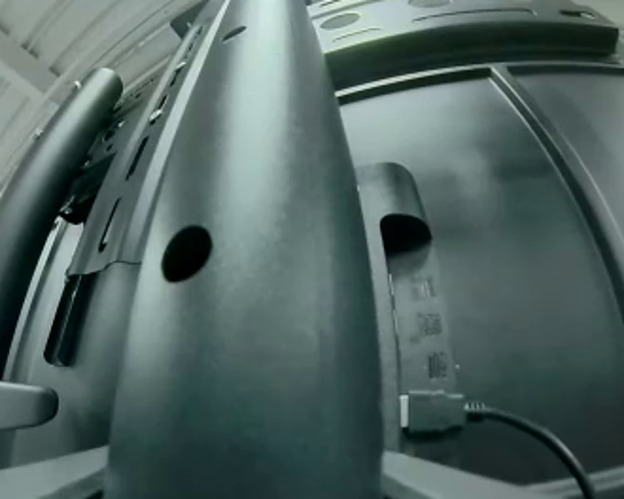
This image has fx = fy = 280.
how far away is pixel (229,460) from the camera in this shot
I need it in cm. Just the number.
4.5
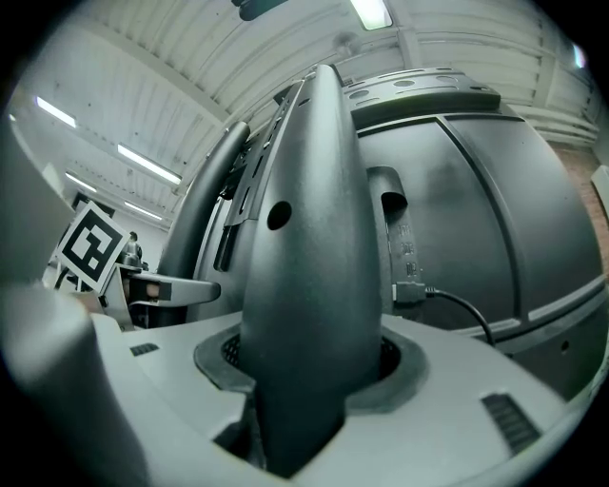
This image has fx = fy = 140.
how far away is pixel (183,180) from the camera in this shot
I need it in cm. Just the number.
216.4
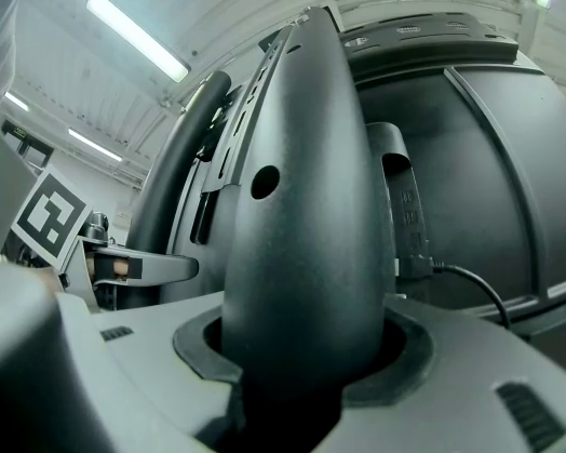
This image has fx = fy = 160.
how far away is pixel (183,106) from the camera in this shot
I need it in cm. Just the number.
160.3
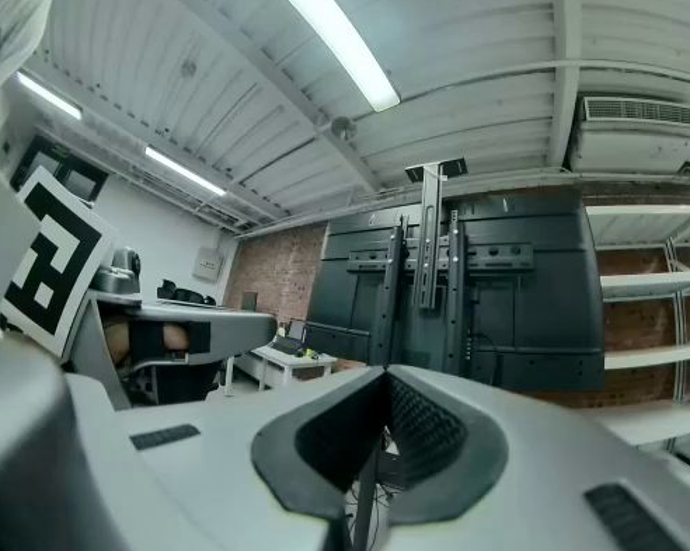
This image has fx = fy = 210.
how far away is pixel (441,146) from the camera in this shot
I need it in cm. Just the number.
164.2
